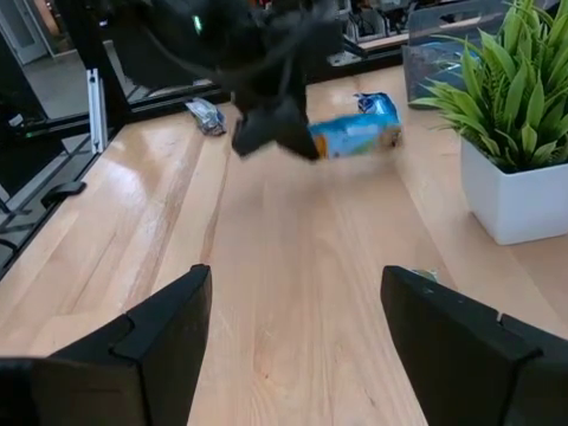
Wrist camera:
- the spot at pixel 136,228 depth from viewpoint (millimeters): 407
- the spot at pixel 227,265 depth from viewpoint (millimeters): 331
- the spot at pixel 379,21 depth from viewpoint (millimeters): 2102
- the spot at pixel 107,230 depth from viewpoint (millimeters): 417
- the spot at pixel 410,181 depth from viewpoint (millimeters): 378
